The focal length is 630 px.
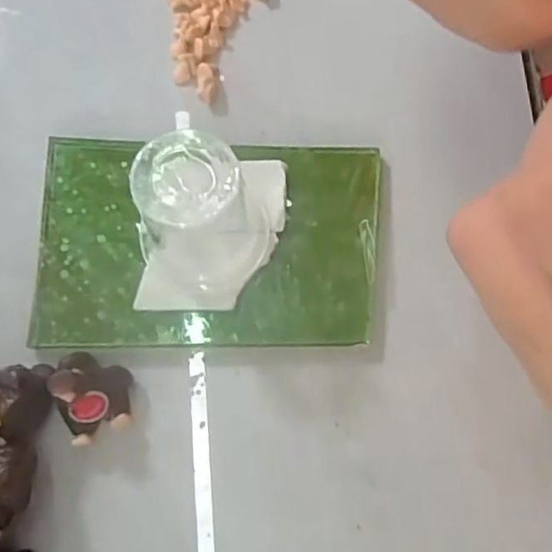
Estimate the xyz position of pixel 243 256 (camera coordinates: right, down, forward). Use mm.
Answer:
(-9, -5, 192)

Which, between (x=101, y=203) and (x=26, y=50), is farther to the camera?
(x=26, y=50)

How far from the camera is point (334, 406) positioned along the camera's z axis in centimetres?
18.3

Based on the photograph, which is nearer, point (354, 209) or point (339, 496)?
point (339, 496)

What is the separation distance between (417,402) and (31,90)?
162 mm

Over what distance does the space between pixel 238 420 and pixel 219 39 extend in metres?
0.129

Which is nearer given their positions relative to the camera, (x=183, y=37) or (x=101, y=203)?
(x=101, y=203)

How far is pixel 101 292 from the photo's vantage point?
191mm

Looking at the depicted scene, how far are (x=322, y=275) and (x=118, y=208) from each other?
0.067 metres

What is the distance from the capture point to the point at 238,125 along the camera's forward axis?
21.1 cm

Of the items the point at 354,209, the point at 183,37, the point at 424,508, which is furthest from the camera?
the point at 183,37

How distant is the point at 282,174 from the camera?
0.659 ft

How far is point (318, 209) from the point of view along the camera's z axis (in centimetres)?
19.8

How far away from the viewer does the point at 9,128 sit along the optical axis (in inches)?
8.54

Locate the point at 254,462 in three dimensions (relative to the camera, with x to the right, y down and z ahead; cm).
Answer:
(-0.6, 5.5, 17.9)

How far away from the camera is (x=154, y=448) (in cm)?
18.2

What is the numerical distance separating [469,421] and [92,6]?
0.623 feet

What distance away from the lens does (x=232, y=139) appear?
0.687 feet

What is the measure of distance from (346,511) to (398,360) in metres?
0.047

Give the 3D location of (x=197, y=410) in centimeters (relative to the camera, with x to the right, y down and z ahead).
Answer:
(-2.3, 4.1, 18.4)

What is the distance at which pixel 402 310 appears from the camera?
0.191 meters

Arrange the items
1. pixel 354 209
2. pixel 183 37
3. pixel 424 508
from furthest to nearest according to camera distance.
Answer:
pixel 183 37 > pixel 354 209 > pixel 424 508

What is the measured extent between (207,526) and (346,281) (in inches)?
3.24
